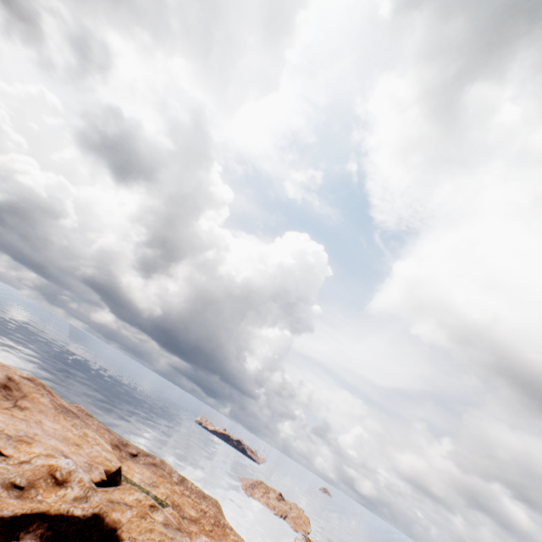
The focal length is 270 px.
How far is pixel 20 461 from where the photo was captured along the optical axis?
67.6 feet

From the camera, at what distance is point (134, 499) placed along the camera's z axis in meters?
23.1

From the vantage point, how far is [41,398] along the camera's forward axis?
30.8 meters

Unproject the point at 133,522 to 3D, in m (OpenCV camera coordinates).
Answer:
(-10.55, 19.26, 20.78)

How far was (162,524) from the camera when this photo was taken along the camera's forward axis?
22.5 m

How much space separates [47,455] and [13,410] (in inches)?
291

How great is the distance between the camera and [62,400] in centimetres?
3503

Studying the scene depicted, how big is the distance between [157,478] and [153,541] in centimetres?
2285

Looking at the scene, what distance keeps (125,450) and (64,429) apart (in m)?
14.3

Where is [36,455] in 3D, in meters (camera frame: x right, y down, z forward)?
(-19.12, 15.04, 22.12)

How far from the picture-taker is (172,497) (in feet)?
122

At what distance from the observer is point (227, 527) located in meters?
40.2

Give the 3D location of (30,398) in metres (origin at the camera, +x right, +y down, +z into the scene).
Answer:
(-25.93, 13.76, 29.27)

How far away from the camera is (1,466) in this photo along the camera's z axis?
61.7ft

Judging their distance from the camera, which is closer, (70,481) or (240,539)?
(70,481)

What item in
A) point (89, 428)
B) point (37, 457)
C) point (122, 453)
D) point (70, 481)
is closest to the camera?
point (70, 481)

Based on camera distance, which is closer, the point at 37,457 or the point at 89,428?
the point at 37,457

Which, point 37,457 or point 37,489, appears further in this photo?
point 37,457

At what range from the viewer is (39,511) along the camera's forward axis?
1672 centimetres

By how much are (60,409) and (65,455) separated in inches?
363

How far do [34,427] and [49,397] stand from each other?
7547 mm

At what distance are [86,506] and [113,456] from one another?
575 inches

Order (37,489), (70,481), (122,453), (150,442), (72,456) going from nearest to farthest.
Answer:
(37,489) < (70,481) < (72,456) < (122,453) < (150,442)
